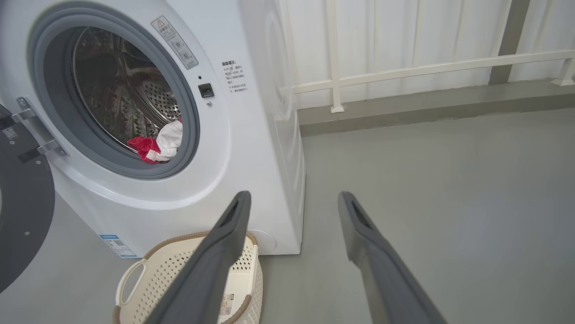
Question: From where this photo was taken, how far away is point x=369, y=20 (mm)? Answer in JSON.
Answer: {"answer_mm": 1012}

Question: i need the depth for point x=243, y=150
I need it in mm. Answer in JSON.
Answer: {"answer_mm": 411}

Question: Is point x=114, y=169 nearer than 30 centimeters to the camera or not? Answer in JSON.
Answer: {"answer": false}

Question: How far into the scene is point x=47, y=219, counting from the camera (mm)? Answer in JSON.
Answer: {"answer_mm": 459}

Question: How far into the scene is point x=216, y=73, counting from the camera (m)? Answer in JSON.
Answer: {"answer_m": 0.336}

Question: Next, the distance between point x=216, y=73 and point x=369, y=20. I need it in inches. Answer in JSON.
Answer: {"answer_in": 39.9}

